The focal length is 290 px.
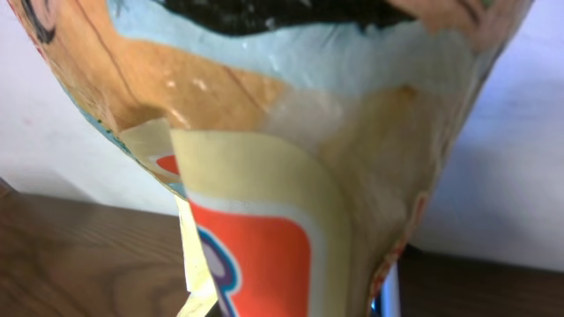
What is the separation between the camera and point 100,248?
0.407 m

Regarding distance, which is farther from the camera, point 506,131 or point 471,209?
point 471,209

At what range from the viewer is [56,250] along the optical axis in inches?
17.09

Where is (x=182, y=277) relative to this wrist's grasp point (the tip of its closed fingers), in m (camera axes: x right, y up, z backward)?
(-0.109, -0.102, -0.227)

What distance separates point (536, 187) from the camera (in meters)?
0.203

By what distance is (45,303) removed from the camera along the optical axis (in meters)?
0.352

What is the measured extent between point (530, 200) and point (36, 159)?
69.1cm

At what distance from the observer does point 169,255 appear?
35.6 centimetres

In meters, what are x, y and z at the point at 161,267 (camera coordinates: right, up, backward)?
(-0.142, -0.133, -0.343)

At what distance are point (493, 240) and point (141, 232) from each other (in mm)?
419

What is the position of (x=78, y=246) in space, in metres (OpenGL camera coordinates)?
(-0.304, -0.135, -0.428)

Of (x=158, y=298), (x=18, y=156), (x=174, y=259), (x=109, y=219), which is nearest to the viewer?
(x=158, y=298)

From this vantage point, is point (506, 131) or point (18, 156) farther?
point (18, 156)

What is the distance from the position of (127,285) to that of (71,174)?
26.7 cm

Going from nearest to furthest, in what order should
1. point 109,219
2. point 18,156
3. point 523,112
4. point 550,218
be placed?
point 523,112 → point 550,218 → point 109,219 → point 18,156

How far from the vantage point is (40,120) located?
0.418 meters

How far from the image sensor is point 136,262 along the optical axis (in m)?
0.362

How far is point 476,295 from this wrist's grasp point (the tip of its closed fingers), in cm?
21.4

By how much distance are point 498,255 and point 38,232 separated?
65.8 centimetres

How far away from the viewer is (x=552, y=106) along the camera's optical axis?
0.558 ft

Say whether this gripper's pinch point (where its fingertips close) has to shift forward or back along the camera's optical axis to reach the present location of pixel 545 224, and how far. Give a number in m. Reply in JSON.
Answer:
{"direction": "forward", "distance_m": 0.121}

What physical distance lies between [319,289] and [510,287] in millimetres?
247

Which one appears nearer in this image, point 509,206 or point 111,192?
point 509,206

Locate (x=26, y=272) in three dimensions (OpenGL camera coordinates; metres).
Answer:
(-0.369, -0.169, -0.414)

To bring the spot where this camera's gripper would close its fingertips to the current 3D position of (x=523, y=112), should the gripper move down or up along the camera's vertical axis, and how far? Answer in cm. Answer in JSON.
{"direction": "up", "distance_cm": 6.3}

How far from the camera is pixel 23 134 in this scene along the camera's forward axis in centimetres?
46.5

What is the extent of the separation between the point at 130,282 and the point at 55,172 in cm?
30.7
